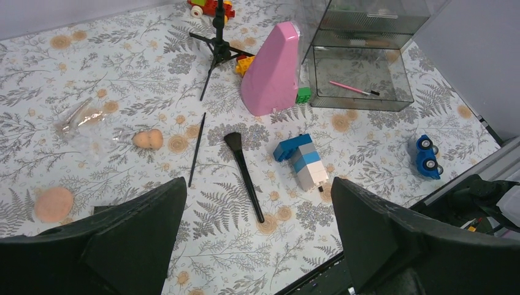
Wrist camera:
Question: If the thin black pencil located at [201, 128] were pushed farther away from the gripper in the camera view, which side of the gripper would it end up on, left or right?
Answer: left

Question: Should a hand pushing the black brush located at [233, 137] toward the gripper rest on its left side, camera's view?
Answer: yes

